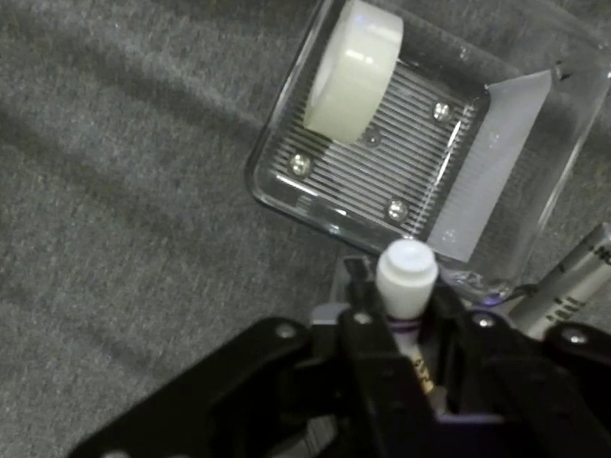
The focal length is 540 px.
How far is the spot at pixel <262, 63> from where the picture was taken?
Estimated at 0.246 metres.
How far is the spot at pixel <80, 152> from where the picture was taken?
Estimated at 0.238 metres.
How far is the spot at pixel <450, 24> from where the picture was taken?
Estimated at 0.258 metres.
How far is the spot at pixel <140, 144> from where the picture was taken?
Estimated at 0.242 metres.
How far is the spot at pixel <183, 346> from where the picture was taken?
Estimated at 0.254 metres.
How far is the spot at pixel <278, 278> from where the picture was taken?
Estimated at 0.257 metres.
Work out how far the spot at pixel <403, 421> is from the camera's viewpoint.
About 0.086 metres from the camera.
